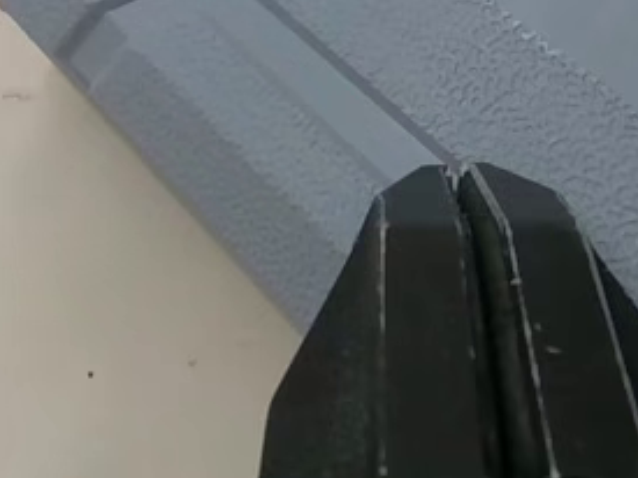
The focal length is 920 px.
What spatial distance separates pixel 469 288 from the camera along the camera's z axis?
0.069 meters

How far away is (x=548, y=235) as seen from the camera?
0.073 metres

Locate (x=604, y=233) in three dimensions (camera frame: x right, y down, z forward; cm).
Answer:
(3.0, -0.1, 9.5)

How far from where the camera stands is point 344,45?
0.374ft

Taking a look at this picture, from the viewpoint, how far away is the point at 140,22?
0.412ft

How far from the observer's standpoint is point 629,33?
0.101m

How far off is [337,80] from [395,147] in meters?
0.013

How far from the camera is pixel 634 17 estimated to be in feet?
0.333

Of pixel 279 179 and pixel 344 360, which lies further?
pixel 279 179

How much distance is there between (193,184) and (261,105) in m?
0.014

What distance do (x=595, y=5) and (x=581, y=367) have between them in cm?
5.7

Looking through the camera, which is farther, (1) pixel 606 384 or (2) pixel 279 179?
(2) pixel 279 179

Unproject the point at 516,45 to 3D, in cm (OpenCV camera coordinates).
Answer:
(2.3, -2.3, 10.6)

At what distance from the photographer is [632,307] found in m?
0.068

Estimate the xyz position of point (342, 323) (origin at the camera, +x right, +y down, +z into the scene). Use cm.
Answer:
(0.2, 0.6, 7.0)

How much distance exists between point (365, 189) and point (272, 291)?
18 millimetres

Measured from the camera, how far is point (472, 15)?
0.109 metres

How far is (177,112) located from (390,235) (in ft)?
0.178

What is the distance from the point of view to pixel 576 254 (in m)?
0.072

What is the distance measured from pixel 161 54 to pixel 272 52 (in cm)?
1.6
